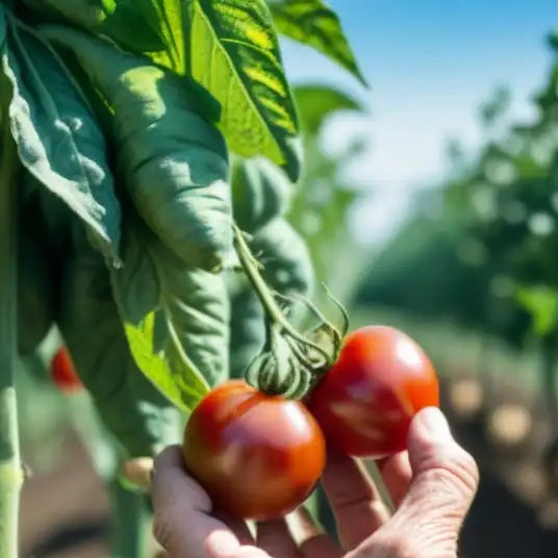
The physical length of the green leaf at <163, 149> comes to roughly 9.6 cm.
